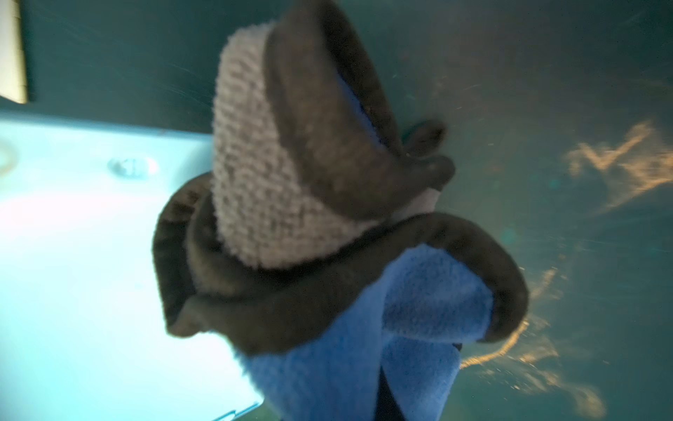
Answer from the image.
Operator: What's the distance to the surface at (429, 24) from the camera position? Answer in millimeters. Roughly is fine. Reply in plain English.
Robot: The depth is 141 millimetres.
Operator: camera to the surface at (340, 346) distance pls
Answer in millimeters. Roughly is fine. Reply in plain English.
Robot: The depth is 56 millimetres.
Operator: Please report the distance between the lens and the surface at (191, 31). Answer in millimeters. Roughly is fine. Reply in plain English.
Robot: Maybe 150 millimetres.
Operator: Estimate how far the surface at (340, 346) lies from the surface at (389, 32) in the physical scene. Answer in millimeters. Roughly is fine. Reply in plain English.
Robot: Just about 158 millimetres.
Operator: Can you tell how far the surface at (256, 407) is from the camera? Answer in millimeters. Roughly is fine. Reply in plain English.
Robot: Depth: 220 millimetres.
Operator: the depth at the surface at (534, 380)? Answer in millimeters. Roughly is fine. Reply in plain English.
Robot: Maybe 232 millimetres.
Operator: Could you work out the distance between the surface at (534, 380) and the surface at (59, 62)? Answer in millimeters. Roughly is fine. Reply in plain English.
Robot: Around 465 millimetres, point to point.
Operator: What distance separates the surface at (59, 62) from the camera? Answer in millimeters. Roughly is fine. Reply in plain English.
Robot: It's 160 millimetres away.
